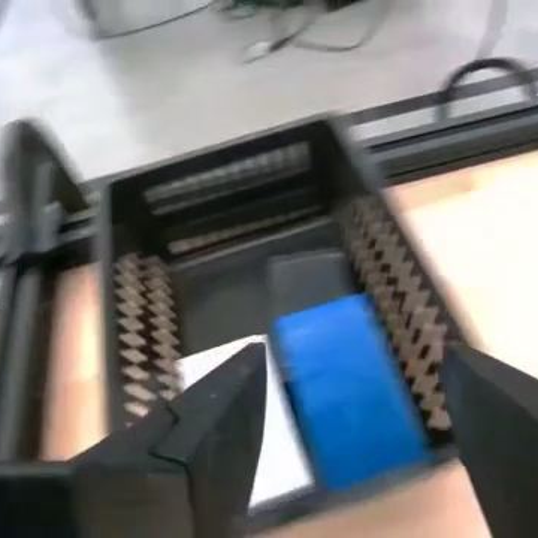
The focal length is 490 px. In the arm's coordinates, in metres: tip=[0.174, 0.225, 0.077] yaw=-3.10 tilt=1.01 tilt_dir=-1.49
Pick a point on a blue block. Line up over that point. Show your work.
Blue block: at (341, 389)
Going straight down, the gripper lands at: (353, 434)
Offset right in the picture ~ -0.002 m
Offset up in the picture ~ 0.015 m
Picture right, in the arm's axes = (cos(yaw), sin(yaw)) = (cos(-3.10), sin(-3.10)) = (-0.999, -0.042)
Picture up, in the arm's axes = (-sin(yaw), cos(yaw)) = (0.042, -0.999)
Move = offset right * picture right + offset up * picture up = -0.002 * (-0.999, -0.042) + 0.015 * (0.042, -0.999) = (0.003, -0.015) m
Goal = tip + move = (0.174, 0.225) + (0.003, -0.015) = (0.177, 0.210) m
Length of the move = sqrt(0.003**2 + (-0.015)**2) = 0.015 m
Already lined up (within 0.02 m)? 0.015 < 0.02, so yes
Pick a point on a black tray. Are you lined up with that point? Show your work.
Black tray: at (229, 165)
Going straight down, the gripper lands at: (353, 434)
Offset right in the picture ~ -0.050 m
Offset up in the picture ~ 0.127 m
Picture right, in the arm's axes = (cos(yaw), sin(yaw)) = (cos(-3.10), sin(-3.10)) = (-0.999, -0.042)
Picture up, in the arm's axes = (-sin(yaw), cos(yaw)) = (0.042, -0.999)
Move = offset right * picture right + offset up * picture up = -0.050 * (-0.999, -0.042) + 0.127 * (0.042, -0.999) = (0.055, -0.125) m
Goal = tip + move = (0.174, 0.225) + (0.055, -0.125) = (0.229, 0.100) m
Length of the move = sqrt(0.055**2 + (-0.125)**2) = 0.137 m
Lined up (within 0.02 m)? 0.137 >= 0.02, so no
